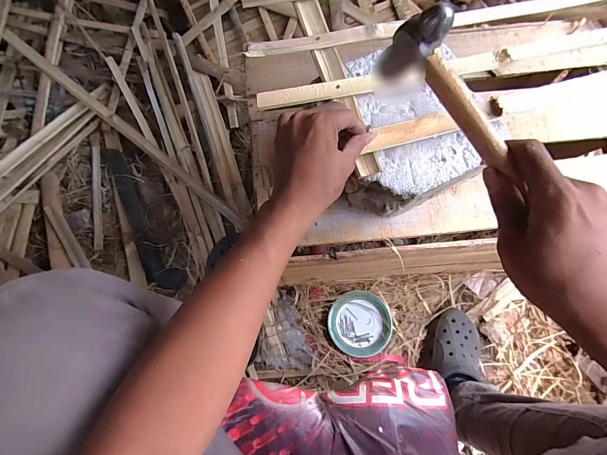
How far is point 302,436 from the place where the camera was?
1.495 ft

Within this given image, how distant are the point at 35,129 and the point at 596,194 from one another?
1.096m

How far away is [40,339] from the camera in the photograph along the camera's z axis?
24.2cm

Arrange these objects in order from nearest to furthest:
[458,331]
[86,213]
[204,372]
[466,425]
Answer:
1. [204,372]
2. [466,425]
3. [458,331]
4. [86,213]

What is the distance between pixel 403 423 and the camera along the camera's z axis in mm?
474

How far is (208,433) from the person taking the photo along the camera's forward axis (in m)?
0.247

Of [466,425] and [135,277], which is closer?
[466,425]

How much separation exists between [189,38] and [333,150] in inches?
29.76

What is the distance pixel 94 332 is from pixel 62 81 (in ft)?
2.751

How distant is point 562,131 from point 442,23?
417 millimetres

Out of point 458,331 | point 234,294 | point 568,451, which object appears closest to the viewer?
point 234,294

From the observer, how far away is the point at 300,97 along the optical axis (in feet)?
1.279

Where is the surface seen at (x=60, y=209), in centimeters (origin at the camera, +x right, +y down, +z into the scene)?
(-58.2, -4.2, 79.8)

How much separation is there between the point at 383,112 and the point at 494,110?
0.407ft

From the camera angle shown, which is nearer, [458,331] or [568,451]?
[568,451]

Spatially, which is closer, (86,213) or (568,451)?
(568,451)

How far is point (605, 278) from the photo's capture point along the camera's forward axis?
210 mm

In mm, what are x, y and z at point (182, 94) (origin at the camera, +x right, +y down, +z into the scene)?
(-300, -332, 827)

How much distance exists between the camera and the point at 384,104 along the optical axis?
0.405 meters

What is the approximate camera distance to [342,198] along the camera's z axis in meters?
0.470

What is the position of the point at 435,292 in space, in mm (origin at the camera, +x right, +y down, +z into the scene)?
(305, 150, 768)

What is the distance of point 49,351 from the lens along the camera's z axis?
0.244m
